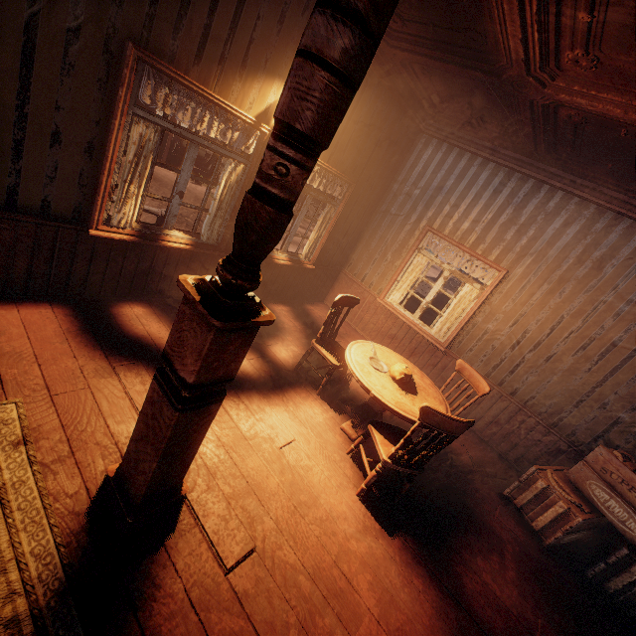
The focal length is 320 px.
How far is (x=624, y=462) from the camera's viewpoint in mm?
3742

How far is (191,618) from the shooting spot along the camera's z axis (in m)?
1.78

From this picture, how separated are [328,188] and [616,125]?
10.9 ft

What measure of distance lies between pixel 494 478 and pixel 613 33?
4824 millimetres

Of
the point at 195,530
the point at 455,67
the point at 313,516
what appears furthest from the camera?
the point at 455,67

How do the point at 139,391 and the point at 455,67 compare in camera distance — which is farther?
the point at 455,67

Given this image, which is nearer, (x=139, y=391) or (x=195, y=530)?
(x=195, y=530)

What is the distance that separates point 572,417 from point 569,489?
46.4 inches

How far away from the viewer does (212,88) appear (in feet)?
10.3

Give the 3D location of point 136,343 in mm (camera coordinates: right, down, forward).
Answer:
(-1900, 266, 3332)

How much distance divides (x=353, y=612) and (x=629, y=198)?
5620 mm

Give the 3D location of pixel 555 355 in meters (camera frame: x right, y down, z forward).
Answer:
(3.55, 0.56, 4.76)

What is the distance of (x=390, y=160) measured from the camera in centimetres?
573

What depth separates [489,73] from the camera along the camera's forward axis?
10.7 feet

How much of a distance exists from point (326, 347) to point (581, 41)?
3.51 m

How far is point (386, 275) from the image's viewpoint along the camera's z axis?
630cm

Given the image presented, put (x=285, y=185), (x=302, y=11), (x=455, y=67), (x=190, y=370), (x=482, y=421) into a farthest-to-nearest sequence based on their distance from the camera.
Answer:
(x=482, y=421) → (x=455, y=67) → (x=302, y=11) → (x=190, y=370) → (x=285, y=185)

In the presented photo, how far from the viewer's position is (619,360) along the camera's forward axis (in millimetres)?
4340

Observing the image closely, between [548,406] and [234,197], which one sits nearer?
[234,197]

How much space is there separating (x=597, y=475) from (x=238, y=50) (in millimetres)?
6190

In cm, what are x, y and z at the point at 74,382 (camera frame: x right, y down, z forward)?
(-202, 53, 263)

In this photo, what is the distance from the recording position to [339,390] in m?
4.46

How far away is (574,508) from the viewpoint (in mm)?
3660
